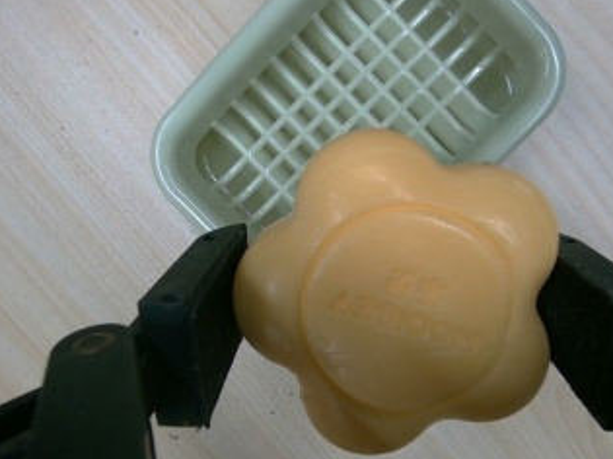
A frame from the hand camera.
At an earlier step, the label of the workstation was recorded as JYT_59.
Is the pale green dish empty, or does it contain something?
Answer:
It appears empty
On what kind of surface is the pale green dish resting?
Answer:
A light wood-grain surface
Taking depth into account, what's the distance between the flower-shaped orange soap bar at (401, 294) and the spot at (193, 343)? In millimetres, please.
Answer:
35
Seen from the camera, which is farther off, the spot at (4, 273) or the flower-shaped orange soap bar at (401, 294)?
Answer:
spot at (4, 273)
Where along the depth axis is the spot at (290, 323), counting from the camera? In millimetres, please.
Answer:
77
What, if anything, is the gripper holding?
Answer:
The gripper is holding an orange, flower-shaped bar of soap.
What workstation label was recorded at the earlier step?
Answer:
The recorded workstation label was JYT_59.
